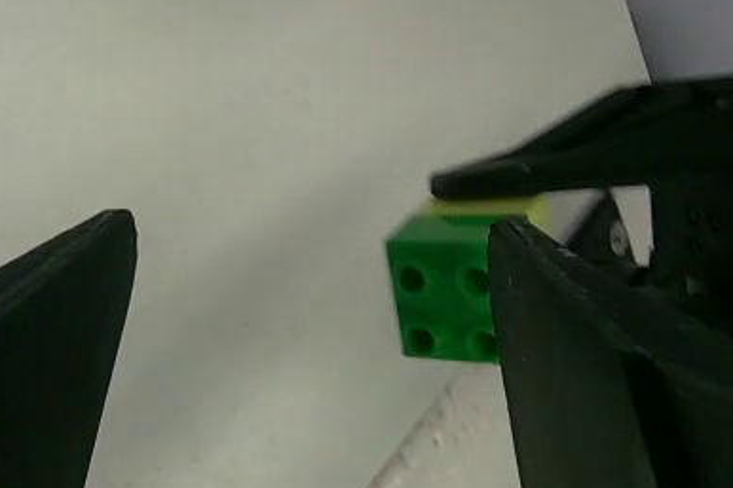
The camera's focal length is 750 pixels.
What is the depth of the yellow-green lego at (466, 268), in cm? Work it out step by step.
Physical size ≈ 3.9 cm
Edge pixels: (466, 202), (466, 359)
Apparent size = 359 - 202 = 157 px
Depth = focal length * physical size / apparent size = 750 * 3.9 / 157 = 18.6 cm
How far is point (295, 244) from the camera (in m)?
0.423
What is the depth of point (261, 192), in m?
0.408
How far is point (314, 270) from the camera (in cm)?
43.0
